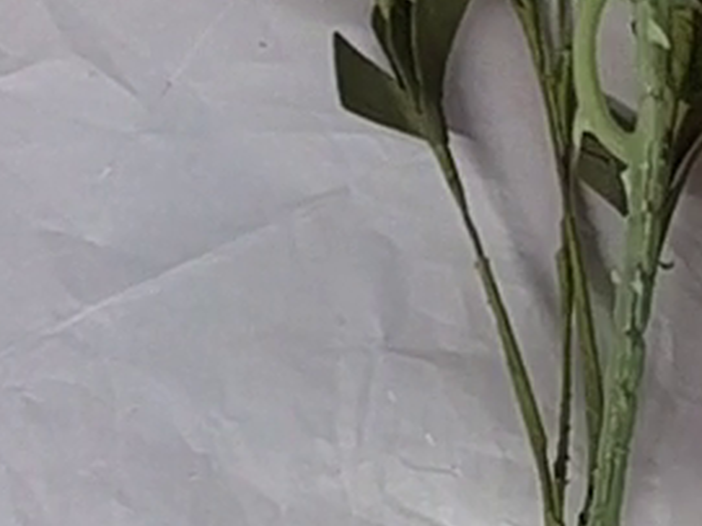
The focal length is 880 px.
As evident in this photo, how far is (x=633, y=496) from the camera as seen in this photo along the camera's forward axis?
175 mm

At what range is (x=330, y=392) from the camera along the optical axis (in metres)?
0.192

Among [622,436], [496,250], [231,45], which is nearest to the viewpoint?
[622,436]

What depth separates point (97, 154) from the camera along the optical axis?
0.704 feet

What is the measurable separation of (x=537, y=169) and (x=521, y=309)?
32 millimetres

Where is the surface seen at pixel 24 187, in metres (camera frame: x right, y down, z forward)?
(-0.083, -0.020, 0.216)

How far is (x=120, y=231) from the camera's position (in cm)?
20.9

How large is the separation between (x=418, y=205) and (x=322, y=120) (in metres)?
0.031

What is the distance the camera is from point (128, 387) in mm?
199

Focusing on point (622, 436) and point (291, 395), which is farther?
point (291, 395)

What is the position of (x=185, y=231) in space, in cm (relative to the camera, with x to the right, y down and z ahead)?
(-3.9, -0.8, 20.6)

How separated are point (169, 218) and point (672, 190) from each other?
11.4 cm

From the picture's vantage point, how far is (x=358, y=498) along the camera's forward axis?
18.5cm

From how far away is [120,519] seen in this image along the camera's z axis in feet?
0.625

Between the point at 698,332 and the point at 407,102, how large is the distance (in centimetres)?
8.0

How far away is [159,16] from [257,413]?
0.105 meters

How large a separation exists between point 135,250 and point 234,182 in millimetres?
28

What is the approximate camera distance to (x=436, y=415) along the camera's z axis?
0.187 meters

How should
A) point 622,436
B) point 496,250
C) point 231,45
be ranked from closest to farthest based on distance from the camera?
1. point 622,436
2. point 496,250
3. point 231,45

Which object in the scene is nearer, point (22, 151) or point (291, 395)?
point (291, 395)

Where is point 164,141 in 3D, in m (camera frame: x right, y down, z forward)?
(-0.045, -0.030, 0.212)

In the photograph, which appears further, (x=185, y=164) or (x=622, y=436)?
(x=185, y=164)

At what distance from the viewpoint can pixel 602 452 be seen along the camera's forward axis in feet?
0.557
